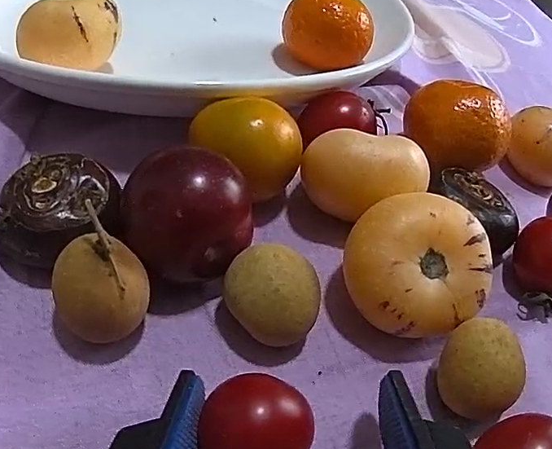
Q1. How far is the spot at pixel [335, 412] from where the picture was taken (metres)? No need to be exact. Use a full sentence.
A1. Along the camera's viewing axis, the spot at pixel [335, 412] is 0.13 metres out.

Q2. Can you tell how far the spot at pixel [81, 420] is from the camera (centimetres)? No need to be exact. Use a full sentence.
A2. From the lens, the spot at pixel [81, 420] is about 11 centimetres away.

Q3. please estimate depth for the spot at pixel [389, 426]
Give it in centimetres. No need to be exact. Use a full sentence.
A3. Along the camera's viewing axis, the spot at pixel [389, 426] is 10 centimetres out.

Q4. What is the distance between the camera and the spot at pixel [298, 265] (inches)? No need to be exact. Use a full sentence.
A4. The spot at pixel [298, 265] has a depth from the camera of 5 inches.

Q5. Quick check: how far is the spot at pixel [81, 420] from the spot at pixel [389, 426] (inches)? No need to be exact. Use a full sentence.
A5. The 3D distance between the spot at pixel [81, 420] and the spot at pixel [389, 426] comes to 3 inches.

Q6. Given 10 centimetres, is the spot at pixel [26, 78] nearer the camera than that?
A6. no

